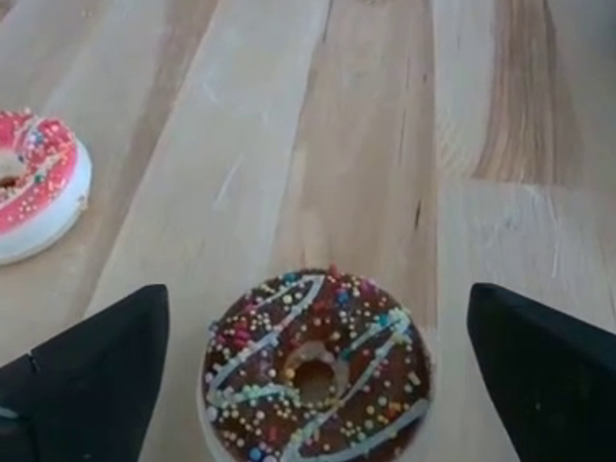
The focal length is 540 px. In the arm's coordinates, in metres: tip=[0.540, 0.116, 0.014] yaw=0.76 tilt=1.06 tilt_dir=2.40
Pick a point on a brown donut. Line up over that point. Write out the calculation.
Brown donut: pixel (314, 381)
Spot straight below the gripper: (333, 315)
Gap right in the picture ~ -0.005 m
Gap up in the picture ~ -0.009 m
Picture right, in the arm's axes = (cos(yaw), sin(yaw)) = (cos(0.76), sin(0.76)) = (0.725, 0.689)
Picture up, in the arm's axes = (-sin(yaw), cos(yaw)) = (-0.689, 0.725)
Move = gap right * picture right + gap up * picture up = -0.005 * (0.725, 0.689) + (-0.009) * (-0.689, 0.725) = (0.003, -0.010) m
Target = tip + move = (0.540, 0.116) + (0.003, -0.010) = (0.543, 0.106) m
Distance to move = sqrt(0.003**2 + (-0.010)**2) = 0.010 m
Lined up to begin with (within 0.02 m)? 0.010 < 0.02, so yes
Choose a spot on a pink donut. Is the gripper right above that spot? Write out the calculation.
Pink donut: pixel (17, 214)
Spot straight below the gripper: (333, 315)
Gap right in the picture ~ -0.079 m
Gap up in the picture ~ 0.032 m
Picture right, in the arm's axes = (cos(yaw), sin(yaw)) = (cos(0.76), sin(0.76)) = (0.725, 0.689)
Picture up, in the arm's axes = (-sin(yaw), cos(yaw)) = (-0.689, 0.725)
Move = gap right * picture right + gap up * picture up = -0.079 * (0.725, 0.689) + 0.032 * (-0.689, 0.725) = (-0.079, -0.031) m
Target = tip + move = (0.540, 0.116) + (-0.079, -0.031) = (0.461, 0.085) m
Distance to move = sqrt((-0.079)**2 + (-0.031)**2) = 0.085 m
Lined up (within 0.02 m)? 0.085 >= 0.02, so no
